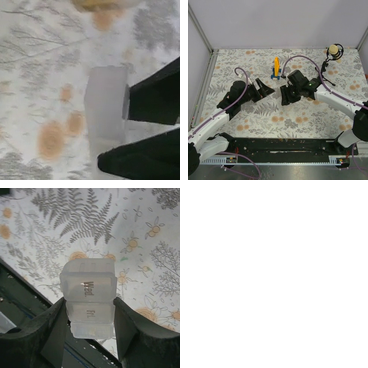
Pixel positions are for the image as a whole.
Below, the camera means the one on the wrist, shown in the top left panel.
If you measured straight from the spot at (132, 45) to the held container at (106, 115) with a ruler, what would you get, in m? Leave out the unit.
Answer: 0.325
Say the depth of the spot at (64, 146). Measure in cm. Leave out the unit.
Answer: 41.7
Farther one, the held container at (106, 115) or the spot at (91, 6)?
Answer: spot at (91, 6)
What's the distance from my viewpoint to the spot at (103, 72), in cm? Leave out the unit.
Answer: 23.2
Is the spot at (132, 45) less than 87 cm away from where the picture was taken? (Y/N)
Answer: Y
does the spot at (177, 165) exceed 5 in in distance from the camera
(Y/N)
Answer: Y
